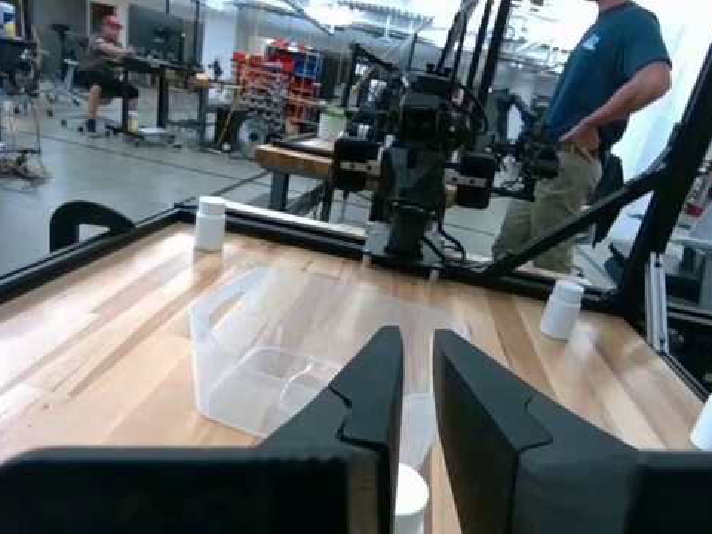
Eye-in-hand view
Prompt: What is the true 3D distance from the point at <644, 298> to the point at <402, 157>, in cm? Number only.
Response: 46.5

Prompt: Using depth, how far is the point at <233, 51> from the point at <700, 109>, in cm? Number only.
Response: 480.7

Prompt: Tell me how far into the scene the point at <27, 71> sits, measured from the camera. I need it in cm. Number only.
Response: 408.1

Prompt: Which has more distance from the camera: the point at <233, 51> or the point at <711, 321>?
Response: point at <233, 51>

